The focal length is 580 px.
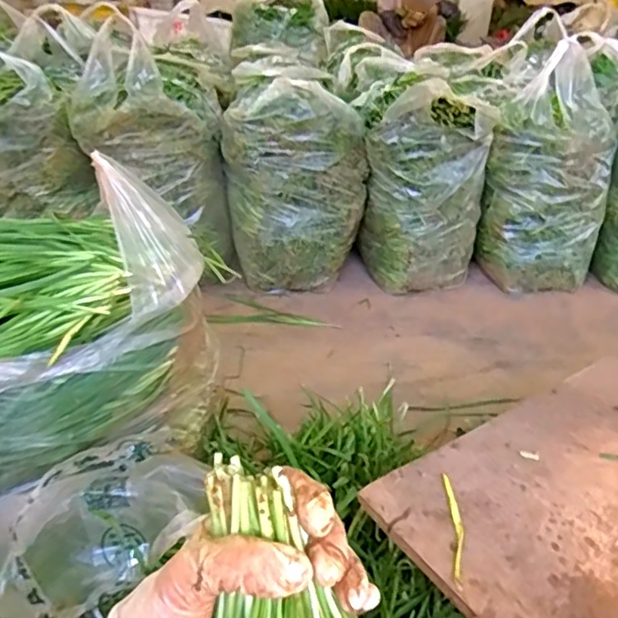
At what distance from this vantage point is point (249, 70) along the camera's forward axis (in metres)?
1.603

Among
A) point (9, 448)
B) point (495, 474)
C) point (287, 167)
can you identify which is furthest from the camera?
point (287, 167)

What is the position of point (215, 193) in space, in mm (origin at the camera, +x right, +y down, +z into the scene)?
(-234, -289, 1468)

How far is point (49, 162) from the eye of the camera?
1419mm

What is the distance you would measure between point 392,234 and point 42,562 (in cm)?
111.6

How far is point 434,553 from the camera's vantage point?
1.545 feet

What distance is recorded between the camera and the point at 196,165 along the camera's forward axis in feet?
4.661

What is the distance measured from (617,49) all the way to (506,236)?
0.730 metres

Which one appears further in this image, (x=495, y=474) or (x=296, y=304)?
(x=296, y=304)

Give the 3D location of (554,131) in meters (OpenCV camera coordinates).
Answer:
(0.584, -0.422, 1.392)

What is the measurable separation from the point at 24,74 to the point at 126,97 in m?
0.289

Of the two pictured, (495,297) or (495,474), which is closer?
(495,474)

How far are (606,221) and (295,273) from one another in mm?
817

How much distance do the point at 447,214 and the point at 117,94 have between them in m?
0.819

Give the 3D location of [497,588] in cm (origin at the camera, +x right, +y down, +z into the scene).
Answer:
(14.4, 21.4, 44.7)

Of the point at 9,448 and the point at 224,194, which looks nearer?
the point at 9,448

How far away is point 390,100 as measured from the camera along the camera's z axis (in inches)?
55.27

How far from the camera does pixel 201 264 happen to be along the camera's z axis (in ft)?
2.375

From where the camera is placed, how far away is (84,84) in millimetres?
1286

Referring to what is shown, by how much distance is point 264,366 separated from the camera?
1.272 meters

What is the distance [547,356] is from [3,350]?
113.7 centimetres

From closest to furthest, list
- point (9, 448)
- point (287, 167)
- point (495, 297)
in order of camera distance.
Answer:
point (9, 448) < point (287, 167) < point (495, 297)

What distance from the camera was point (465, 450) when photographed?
0.570m
